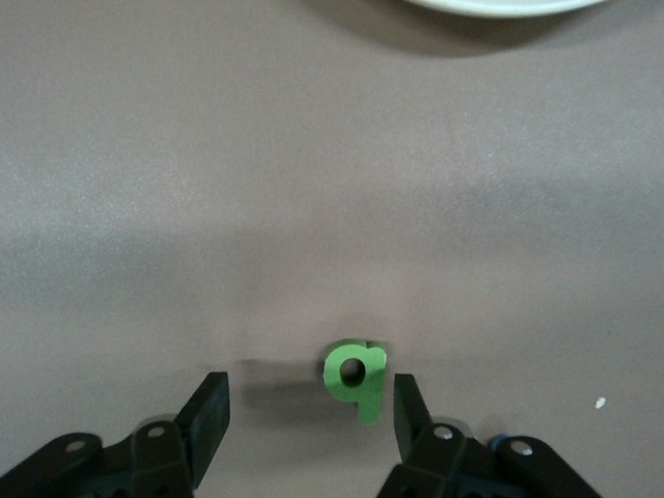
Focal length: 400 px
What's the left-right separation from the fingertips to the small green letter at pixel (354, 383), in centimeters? Right 1.8 cm.
